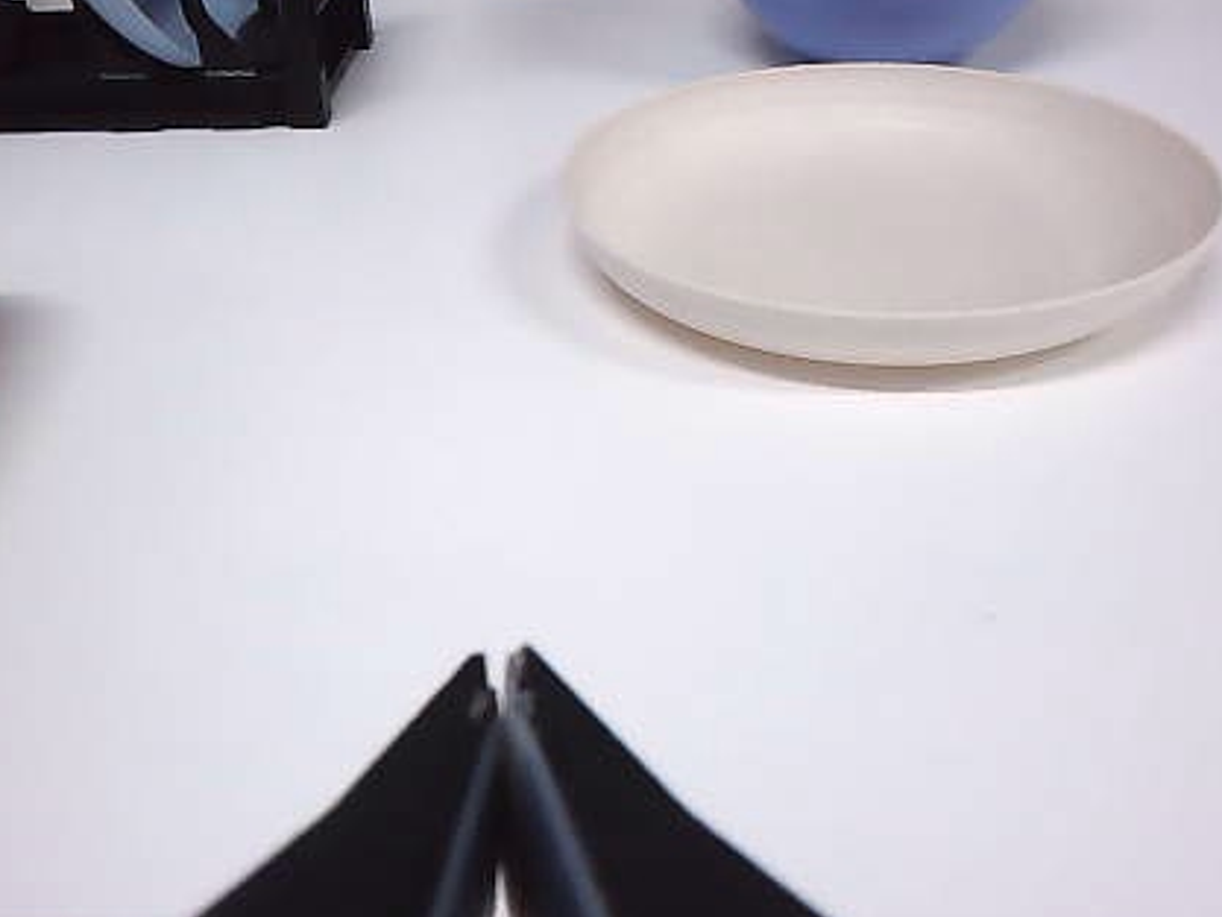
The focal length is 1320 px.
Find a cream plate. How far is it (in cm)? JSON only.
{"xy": [842, 215], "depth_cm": 45.3}
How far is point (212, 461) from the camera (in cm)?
36.1
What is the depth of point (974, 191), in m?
0.46
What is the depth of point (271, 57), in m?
0.57
